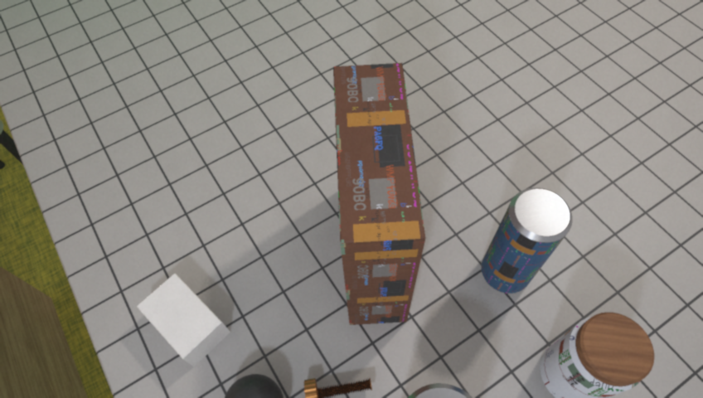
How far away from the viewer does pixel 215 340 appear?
509 millimetres

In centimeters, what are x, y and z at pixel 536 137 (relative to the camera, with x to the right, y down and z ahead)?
(23.0, -7.7, 63.7)

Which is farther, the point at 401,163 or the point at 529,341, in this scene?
the point at 529,341

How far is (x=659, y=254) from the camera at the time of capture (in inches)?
21.85

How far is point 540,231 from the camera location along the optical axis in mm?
425

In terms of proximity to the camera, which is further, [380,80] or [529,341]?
[529,341]

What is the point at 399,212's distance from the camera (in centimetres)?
36.3

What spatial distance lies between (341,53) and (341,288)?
1.134 feet

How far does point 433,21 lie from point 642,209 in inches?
14.89

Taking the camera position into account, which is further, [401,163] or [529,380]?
[529,380]

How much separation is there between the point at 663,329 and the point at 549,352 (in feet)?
0.45

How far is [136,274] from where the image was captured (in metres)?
0.56

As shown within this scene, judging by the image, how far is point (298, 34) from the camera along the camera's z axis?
740mm

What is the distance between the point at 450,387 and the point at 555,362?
131mm

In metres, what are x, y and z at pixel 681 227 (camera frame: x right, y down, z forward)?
(0.368, 0.032, 0.570)

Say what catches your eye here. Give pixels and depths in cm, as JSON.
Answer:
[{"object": "box", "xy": [376, 192], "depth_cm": 37.2}, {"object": "can", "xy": [526, 239], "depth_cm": 43.1}, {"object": "bolt", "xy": [334, 390], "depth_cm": 47.7}, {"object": "jar", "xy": [598, 358], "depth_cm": 39.8}]

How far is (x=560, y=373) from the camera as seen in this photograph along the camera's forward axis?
0.45 meters

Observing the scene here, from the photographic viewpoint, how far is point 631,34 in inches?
28.37
